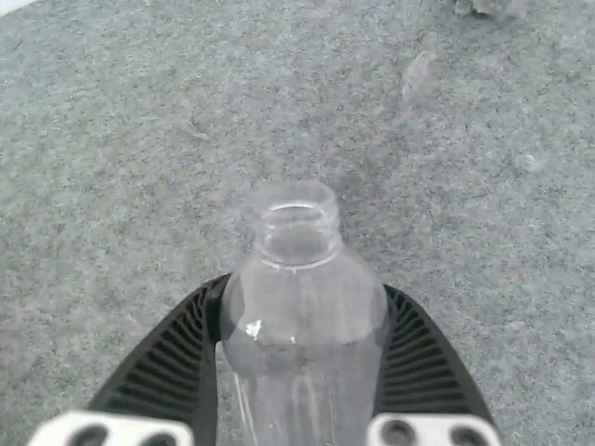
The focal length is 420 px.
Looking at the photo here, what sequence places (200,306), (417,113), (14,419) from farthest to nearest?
1. (417,113)
2. (14,419)
3. (200,306)

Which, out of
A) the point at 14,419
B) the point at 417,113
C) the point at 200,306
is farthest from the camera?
the point at 417,113

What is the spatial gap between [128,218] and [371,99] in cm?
19.8

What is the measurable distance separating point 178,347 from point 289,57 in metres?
0.297

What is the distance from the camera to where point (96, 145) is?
0.316 m

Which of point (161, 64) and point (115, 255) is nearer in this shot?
point (115, 255)

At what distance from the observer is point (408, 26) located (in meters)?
0.355

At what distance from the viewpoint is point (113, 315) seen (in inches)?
10.32

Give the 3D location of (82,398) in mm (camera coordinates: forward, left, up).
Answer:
(244, 130, -101)

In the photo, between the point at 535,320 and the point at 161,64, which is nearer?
the point at 535,320

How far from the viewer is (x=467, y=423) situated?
0.252 ft

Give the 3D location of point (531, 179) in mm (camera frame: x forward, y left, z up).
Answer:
(290, -155, 30)

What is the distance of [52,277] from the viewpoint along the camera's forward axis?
27.4 cm

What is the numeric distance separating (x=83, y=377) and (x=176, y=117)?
0.628 feet

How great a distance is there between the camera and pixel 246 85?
0.335 m

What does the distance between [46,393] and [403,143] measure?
28.1 cm

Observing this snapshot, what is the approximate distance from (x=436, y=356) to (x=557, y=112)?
288mm

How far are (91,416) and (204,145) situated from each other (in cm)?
25.7

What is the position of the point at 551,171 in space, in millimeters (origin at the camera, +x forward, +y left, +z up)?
(292, -170, 36)

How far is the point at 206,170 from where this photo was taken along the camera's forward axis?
30.3 centimetres

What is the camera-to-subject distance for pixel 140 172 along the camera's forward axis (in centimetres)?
30.4

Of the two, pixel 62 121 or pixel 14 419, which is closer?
pixel 14 419

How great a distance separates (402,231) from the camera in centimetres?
27.9
